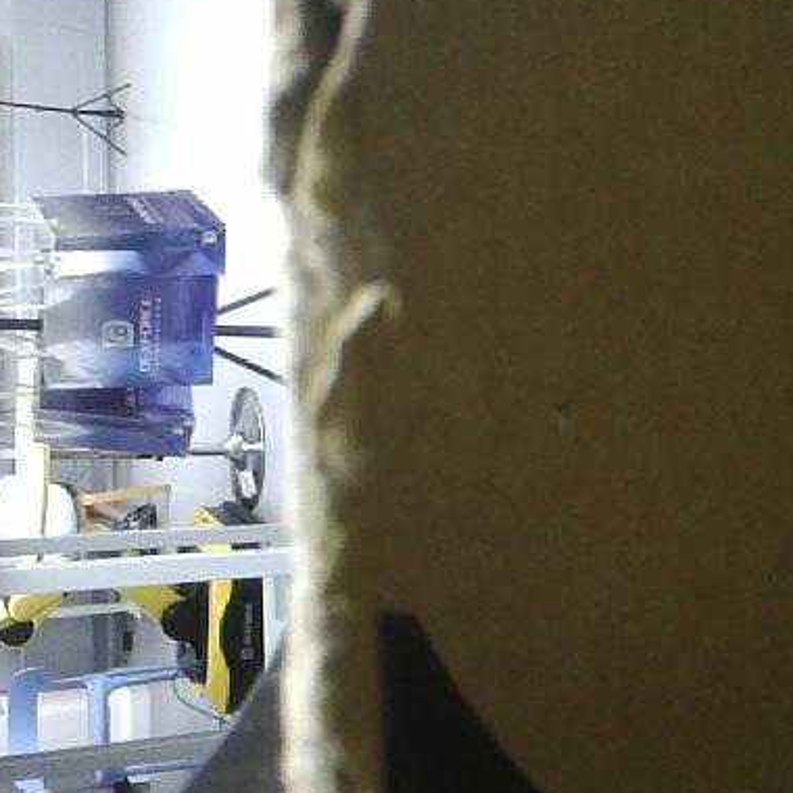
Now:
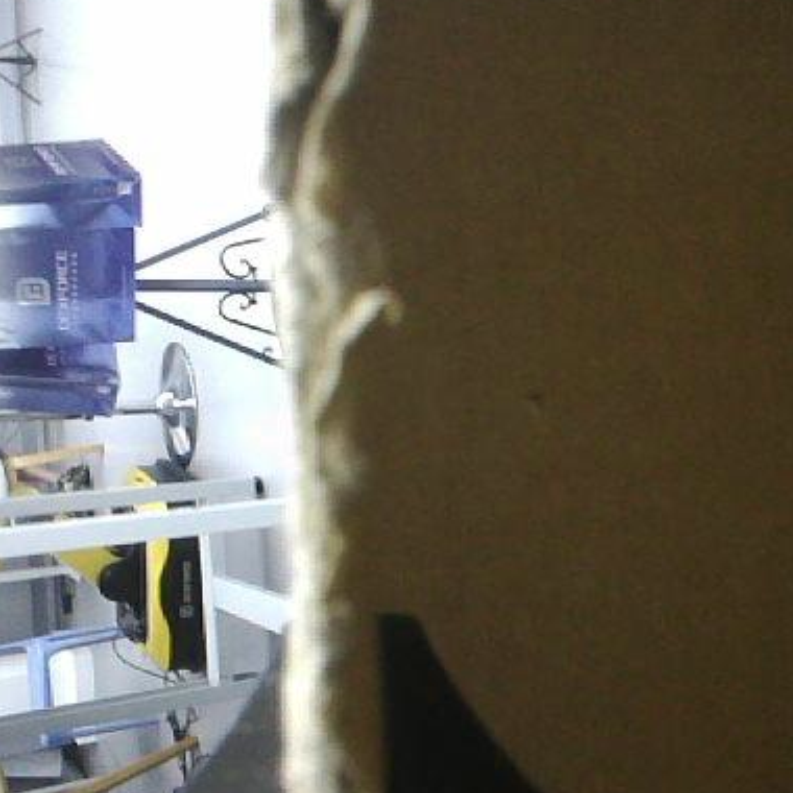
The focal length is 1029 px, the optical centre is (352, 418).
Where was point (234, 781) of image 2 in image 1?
on the gripper
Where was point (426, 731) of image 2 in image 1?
on the gripper
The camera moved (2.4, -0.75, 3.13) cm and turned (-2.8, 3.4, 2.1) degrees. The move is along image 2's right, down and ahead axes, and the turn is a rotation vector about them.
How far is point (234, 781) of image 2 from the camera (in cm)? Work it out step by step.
Match in image 1: it moves with the camera, so can't triangulate
Depth by eye ≈ 8.1 cm
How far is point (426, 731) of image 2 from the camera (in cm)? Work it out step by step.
Match in image 1: it moves with the camera, so can't triangulate
Depth by eye ≈ 8.9 cm
